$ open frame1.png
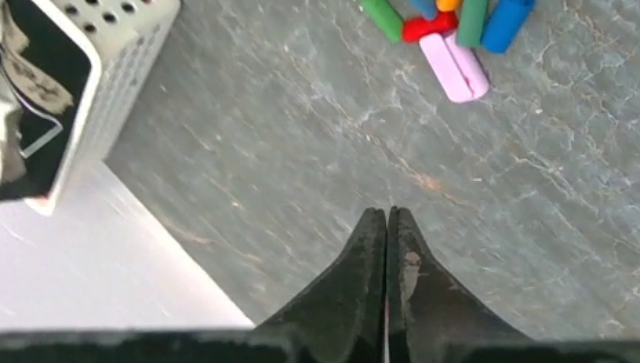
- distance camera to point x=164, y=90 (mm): 501
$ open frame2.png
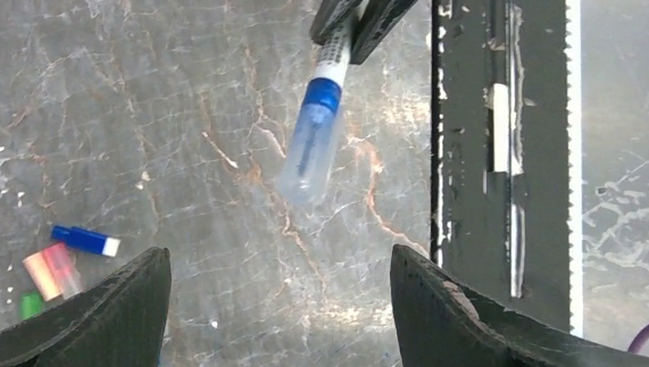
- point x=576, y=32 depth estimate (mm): 423
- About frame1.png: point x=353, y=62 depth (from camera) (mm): 365
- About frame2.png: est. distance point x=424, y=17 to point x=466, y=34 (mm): 37
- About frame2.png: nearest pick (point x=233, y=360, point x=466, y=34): point x=233, y=360
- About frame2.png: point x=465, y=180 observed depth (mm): 389
